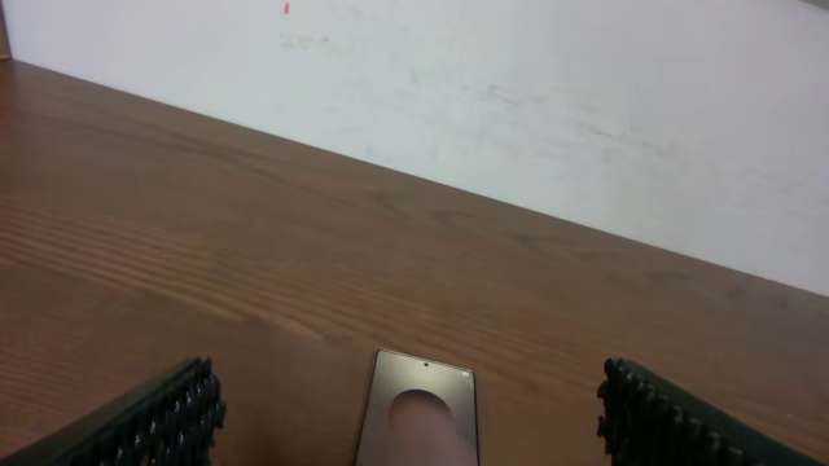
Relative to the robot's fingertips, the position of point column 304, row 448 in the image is lower.
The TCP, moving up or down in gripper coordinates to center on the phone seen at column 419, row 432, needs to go 164 mm down.
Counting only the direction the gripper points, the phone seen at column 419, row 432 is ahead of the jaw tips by 117 mm.
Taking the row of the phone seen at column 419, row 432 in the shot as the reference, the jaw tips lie above it.
